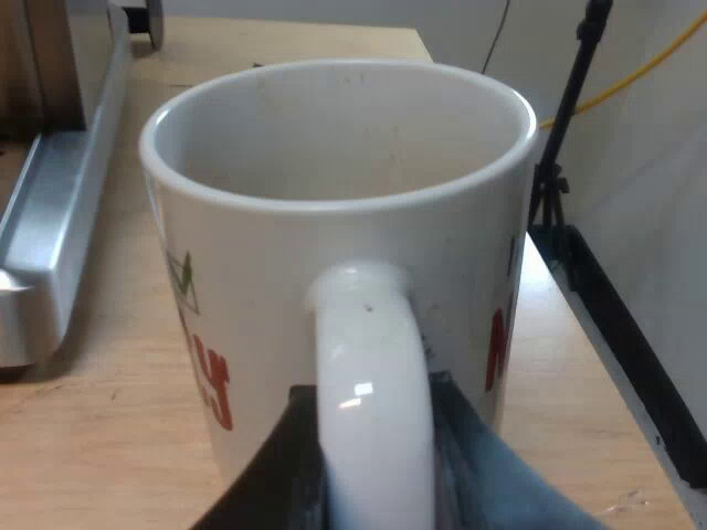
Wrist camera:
Point (176, 29) sits 24.4 inches from the camera.
The mug near (331, 221) sits 4.7 inches from the camera.
The black stand near (563, 120) sits 44.9 inches from the camera.
Point (579, 389) sits 13.4 inches from the camera.
Point (651, 152) sits 48.8 inches from the camera.
Point (677, 150) sits 46.4 inches from the camera.
Between point (51, 72) and point (684, 426), the one more in the foreground is point (51, 72).
The direct distance between the mug near (331, 221) and point (684, 426) works out to 50.8 inches.
